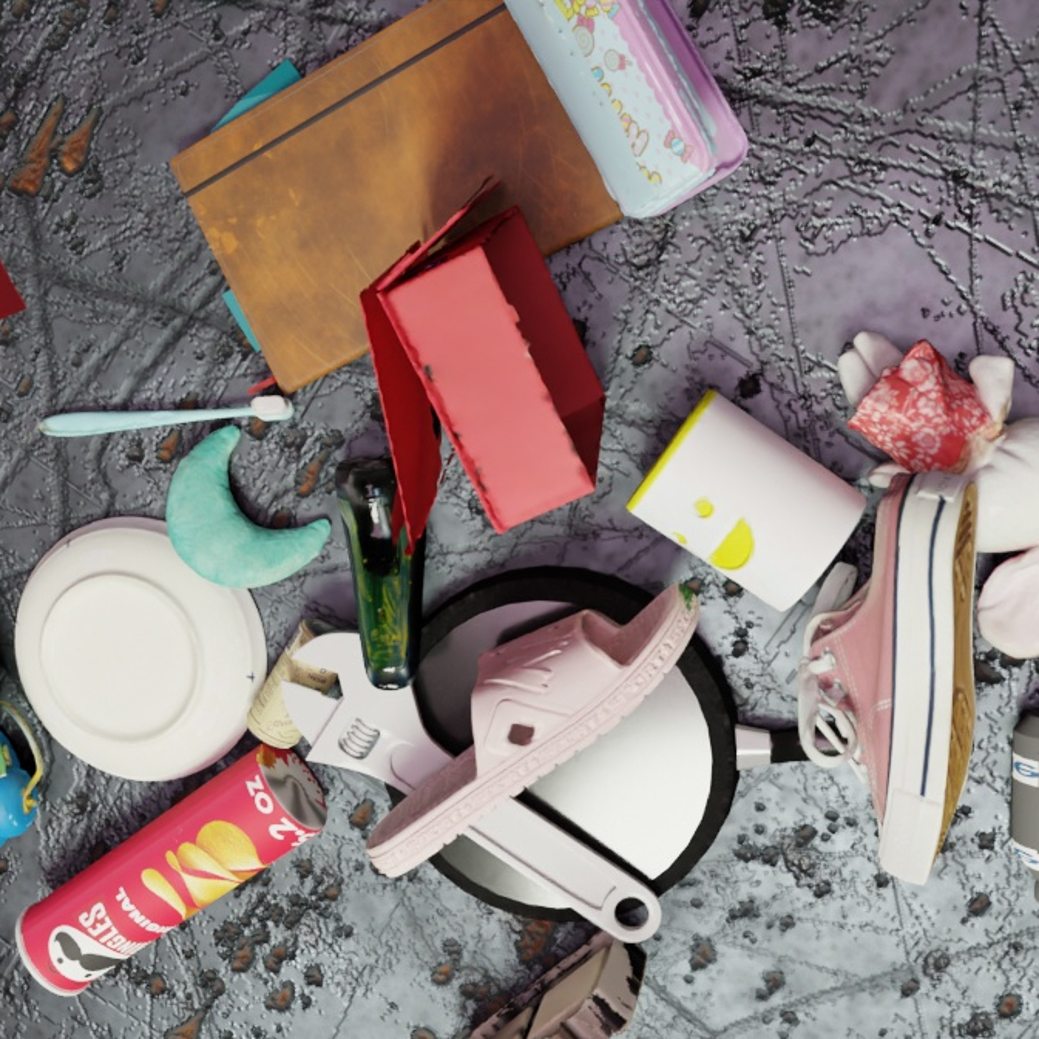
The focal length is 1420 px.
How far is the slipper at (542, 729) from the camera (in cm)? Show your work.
Edge pixels: (368, 838), (698, 605)
Real size parallel to the image plane ≈ 22.9 cm
Size in the image = √((698 - 368)² + (838 - 605)²) = 404 px
Depth = focal length · real size / size in the image = 1420 · 22.9 / 404 = 80.5 cm
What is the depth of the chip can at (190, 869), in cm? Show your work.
Edge pixels: (26, 971), (313, 774)
Real size parallel to the image plane ≈ 23.0 cm
Size in the image = √((313 - 26)² + (971 - 774)²) = 348 px
Depth = focal length · real size / size in the image = 1420 · 23.0 / 348 = 93.9 cm
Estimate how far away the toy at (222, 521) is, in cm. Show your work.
Edge pixels: (181, 459), (293, 574)
Real size parallel to the image plane ≈ 10.3 cm
Size in the image = √((293 - 181)² + (574 - 459)²) = 161 px
Depth = focal length · real size / size in the image = 1420 · 10.3 / 161 = 90.8 cm
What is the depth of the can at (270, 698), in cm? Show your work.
Edge pixels: (320, 625), (252, 736)
Real size parallel to the image plane ≈ 8.3 cm
Size in the image = √((320 - 252)² + (736 - 625)²) = 130 px
Depth = focal length · real size / size in the image = 1420 · 8.3 / 130 = 90.7 cm
